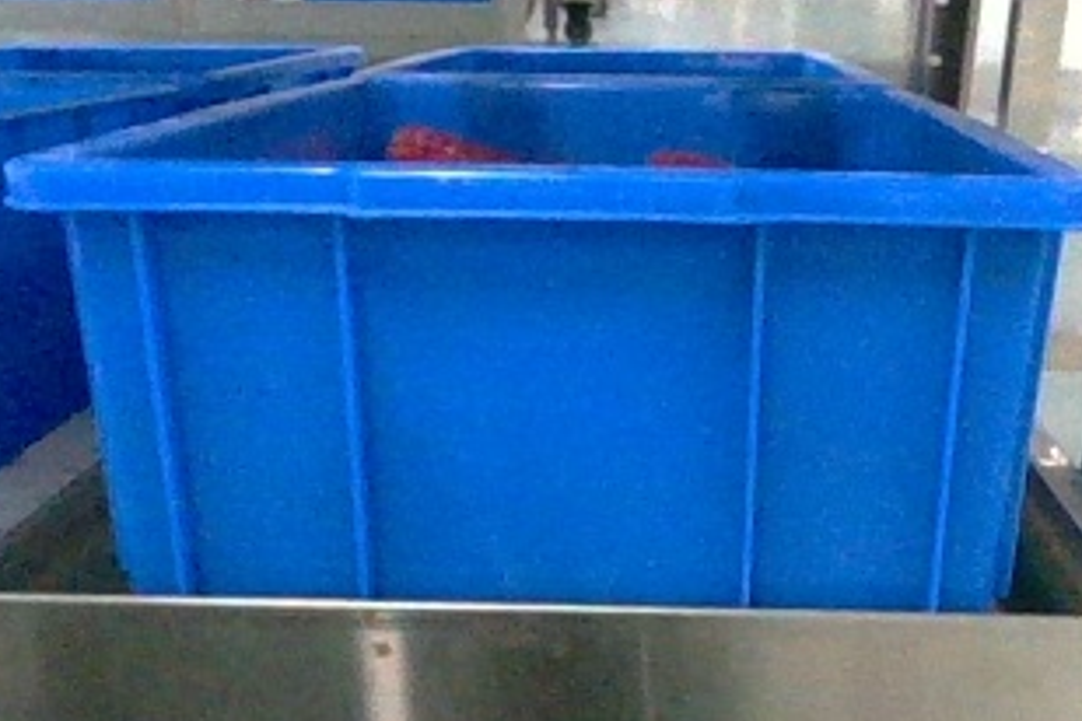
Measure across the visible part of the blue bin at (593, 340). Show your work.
Real size ≈ 32.0 cm
Opposite edges: (86, 330), (1042, 349)
Size in the image = √((1042 - 86)² + (349 - 330)²) = 956 px
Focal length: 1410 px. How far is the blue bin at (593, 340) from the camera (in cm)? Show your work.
Depth = focal length × real size / size in the image = 1410 × 32.0 / 956 = 47.2 cm
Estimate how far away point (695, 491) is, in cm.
48.7
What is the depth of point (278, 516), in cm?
49.6
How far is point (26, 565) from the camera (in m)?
0.56
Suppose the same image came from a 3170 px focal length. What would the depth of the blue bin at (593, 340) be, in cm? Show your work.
Depth = focal length × real size / size in the image = 3170 × 32.0 / 956 = 106.1 cm
